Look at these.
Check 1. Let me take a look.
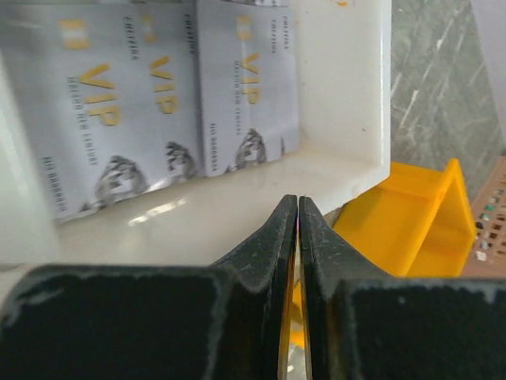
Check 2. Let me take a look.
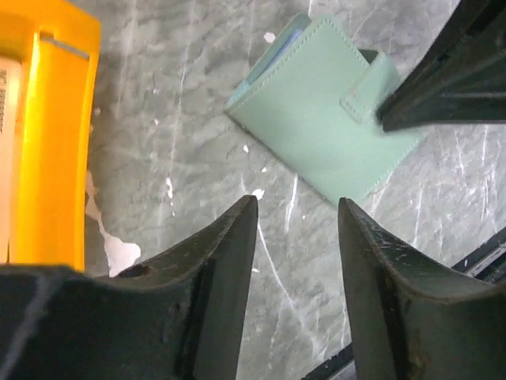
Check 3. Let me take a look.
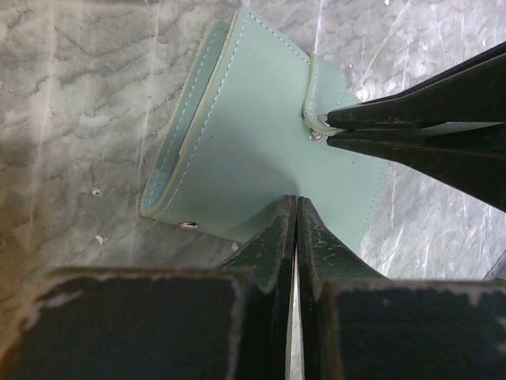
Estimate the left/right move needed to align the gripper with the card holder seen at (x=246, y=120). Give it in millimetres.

left 21

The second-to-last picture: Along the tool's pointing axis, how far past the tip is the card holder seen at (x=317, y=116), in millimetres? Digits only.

72

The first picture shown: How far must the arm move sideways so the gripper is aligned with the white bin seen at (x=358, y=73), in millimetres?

right 29

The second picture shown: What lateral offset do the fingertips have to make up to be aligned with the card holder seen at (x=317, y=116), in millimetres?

right 7

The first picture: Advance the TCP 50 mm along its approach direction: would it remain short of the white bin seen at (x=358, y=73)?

Yep.

